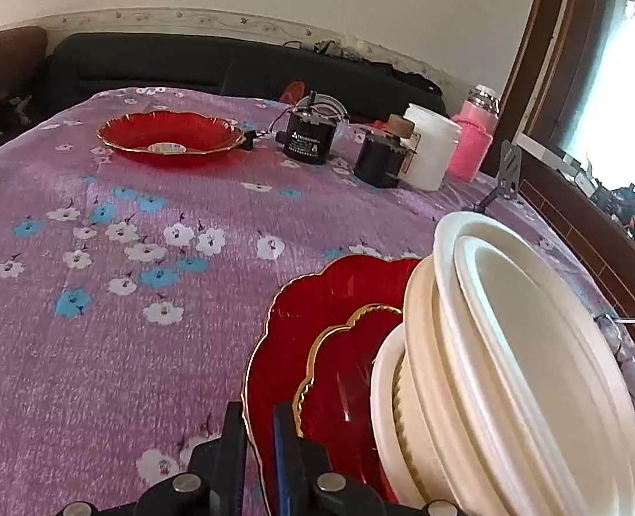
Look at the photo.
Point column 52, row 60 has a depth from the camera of 109.3 centimeters.
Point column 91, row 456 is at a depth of 10.6 centimeters.
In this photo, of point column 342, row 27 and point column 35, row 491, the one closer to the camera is point column 35, row 491.
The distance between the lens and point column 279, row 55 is 134.3 centimeters.
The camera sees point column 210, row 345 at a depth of 17.5 centimeters.
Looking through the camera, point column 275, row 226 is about 28.9 centimeters away.
